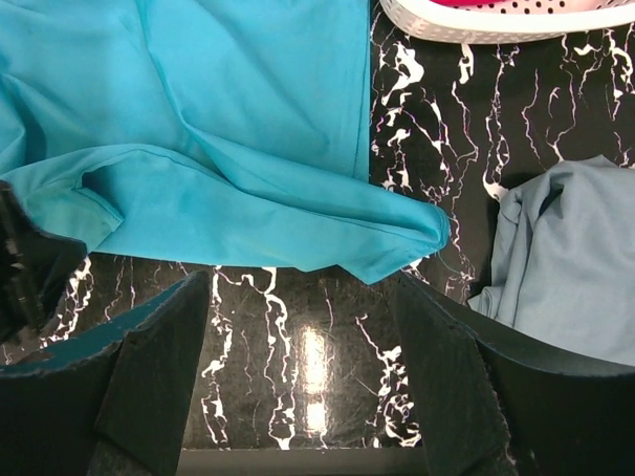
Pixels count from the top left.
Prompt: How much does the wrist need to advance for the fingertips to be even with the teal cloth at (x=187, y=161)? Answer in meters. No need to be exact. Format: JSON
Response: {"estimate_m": 0.18}

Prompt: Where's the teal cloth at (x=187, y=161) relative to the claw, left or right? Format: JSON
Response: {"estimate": "left"}

